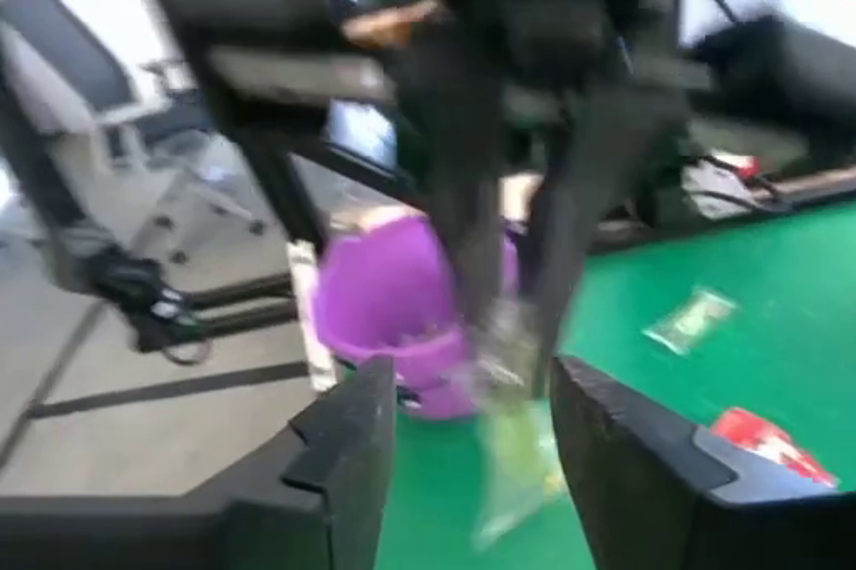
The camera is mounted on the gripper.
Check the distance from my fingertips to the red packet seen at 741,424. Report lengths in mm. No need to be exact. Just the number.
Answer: 364
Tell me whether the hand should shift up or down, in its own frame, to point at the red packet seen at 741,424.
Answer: down
